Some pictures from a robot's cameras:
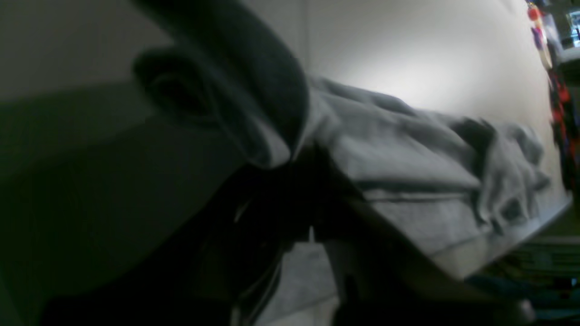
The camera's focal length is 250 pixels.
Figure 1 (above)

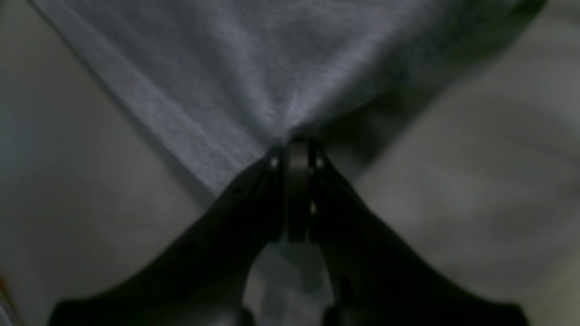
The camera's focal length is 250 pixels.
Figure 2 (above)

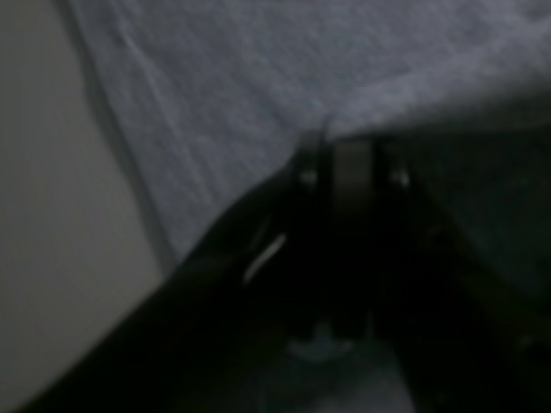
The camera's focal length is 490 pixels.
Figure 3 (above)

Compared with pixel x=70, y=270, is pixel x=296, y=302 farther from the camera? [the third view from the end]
yep
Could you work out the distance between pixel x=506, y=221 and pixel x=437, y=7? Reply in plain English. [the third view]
The segment joining pixel x=506, y=221 and pixel x=437, y=7 has a length of 8.6 centimetres.
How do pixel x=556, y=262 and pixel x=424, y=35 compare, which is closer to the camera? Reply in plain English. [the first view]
Of pixel x=556, y=262 and pixel x=424, y=35, the shallower in depth is pixel x=424, y=35.
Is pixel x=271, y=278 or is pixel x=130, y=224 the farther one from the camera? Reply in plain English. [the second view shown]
Looking at pixel x=271, y=278 and pixel x=130, y=224, the one further back is pixel x=130, y=224.
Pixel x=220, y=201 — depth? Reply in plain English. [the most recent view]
The camera's distance to pixel x=220, y=201 comes out to 17.8 centimetres.
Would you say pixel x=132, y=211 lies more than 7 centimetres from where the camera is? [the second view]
yep
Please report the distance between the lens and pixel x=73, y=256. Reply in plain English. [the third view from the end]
The z-distance from the camera to pixel x=73, y=256 is 11.0 centimetres.
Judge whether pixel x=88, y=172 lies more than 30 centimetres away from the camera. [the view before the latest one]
nope
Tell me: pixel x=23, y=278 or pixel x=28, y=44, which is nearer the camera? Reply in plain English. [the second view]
When pixel x=23, y=278 and pixel x=28, y=44 are compared by distance to the camera, the closer is pixel x=28, y=44.
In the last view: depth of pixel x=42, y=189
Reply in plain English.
Relative to the camera, pixel x=42, y=189 sits at a depth of 20.6 centimetres.
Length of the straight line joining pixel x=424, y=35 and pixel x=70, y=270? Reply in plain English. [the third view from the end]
The Euclidean distance from pixel x=424, y=35 to pixel x=70, y=270 measures 40.1 centimetres.
